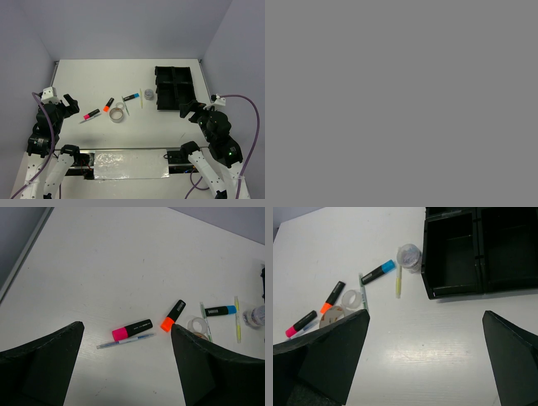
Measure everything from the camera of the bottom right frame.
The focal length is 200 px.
If you want to line up with the tray near column 479, row 252, is it a left or a right move? Reply in plain English.
My answer: right.
Range to the tray near column 479, row 252? Reply in plain English.
38.3 centimeters from the camera.
